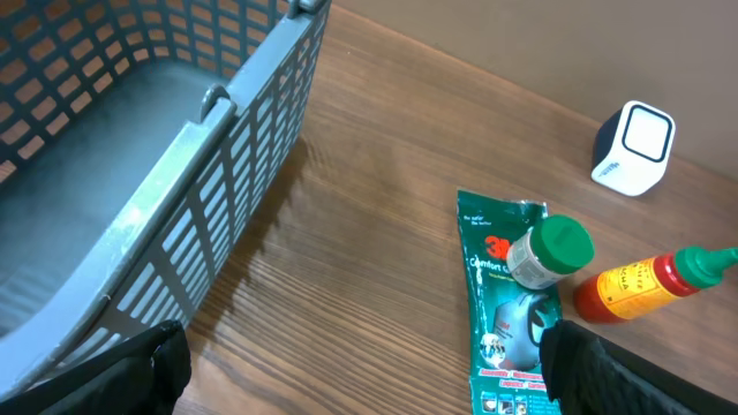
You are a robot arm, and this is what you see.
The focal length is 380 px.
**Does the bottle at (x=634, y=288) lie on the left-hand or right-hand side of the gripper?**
right

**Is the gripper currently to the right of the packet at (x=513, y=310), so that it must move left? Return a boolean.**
False

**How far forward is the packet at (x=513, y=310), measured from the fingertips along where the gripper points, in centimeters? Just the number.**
28

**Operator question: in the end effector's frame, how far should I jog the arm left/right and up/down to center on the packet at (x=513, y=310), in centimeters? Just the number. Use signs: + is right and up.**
17, -24

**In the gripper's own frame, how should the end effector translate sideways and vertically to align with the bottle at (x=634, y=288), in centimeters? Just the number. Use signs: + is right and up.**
29, -19

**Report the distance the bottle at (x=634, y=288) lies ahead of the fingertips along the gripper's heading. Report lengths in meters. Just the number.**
0.26

